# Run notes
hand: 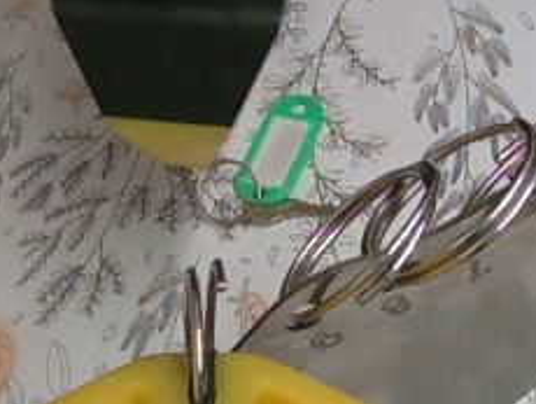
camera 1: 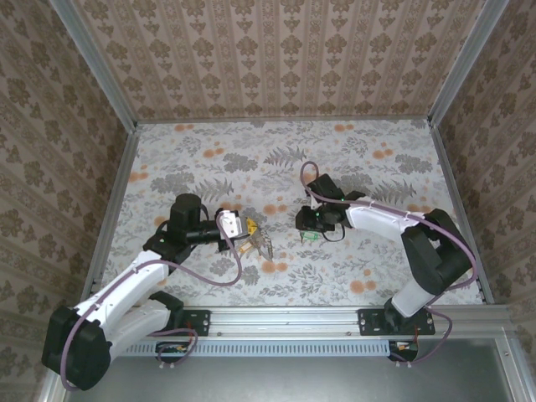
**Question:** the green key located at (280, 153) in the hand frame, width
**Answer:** Around 1.0 in.

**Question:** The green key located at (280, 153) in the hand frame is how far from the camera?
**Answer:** Around 12.9 in.

